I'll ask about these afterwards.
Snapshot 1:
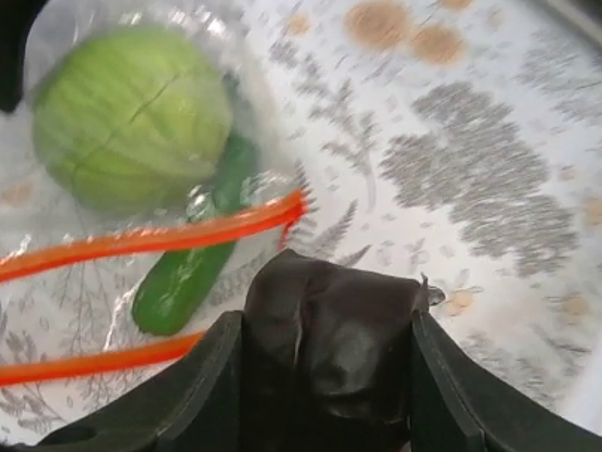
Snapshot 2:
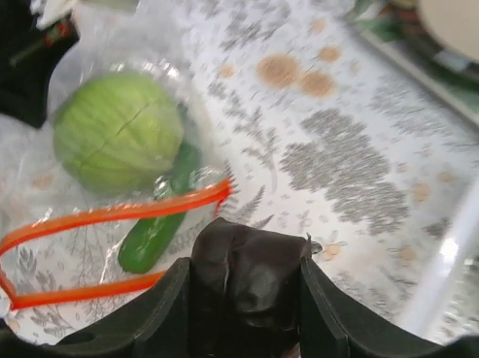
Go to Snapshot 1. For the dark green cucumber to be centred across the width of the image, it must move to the right.
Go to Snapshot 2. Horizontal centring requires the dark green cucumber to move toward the right.
